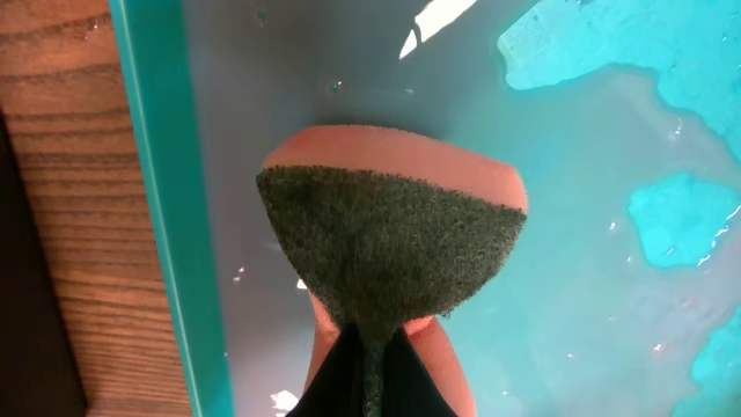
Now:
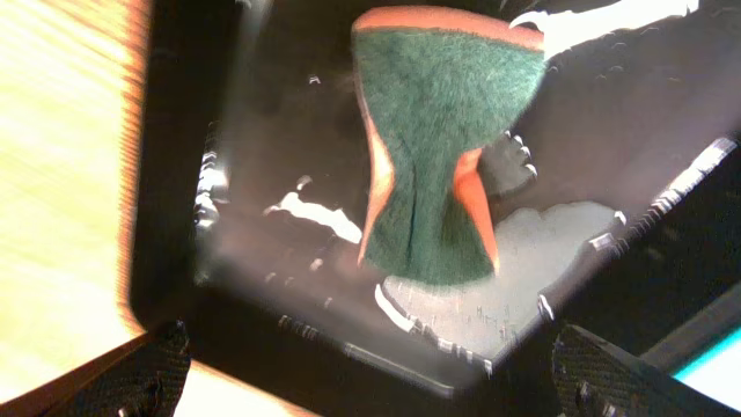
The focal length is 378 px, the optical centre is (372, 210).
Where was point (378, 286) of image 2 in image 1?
out of view
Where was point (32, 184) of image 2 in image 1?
out of view
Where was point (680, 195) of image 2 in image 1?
out of view
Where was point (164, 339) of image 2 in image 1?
on the gripper
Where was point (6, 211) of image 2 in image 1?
out of view
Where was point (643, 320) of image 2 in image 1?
out of view
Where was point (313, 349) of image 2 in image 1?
out of view
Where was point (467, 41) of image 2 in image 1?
moved
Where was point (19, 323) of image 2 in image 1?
out of view
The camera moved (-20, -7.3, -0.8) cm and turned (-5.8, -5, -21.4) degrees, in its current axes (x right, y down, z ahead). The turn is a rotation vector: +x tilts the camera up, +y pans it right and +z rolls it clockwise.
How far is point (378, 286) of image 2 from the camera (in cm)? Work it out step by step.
In image 1: out of view, so can't triangulate
Estimated depth ≈ 18.3 cm
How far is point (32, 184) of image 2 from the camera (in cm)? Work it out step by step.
In image 1: out of view, so can't triangulate
Estimated depth ≈ 20.1 cm
